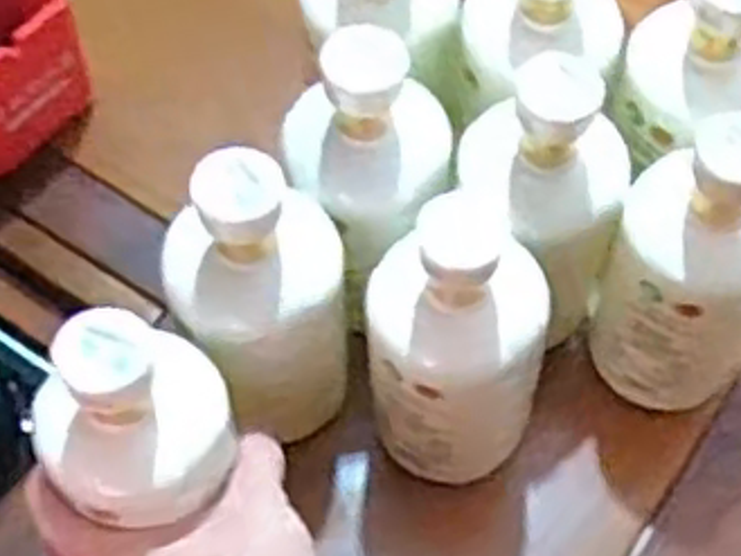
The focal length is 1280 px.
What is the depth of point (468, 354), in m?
0.567
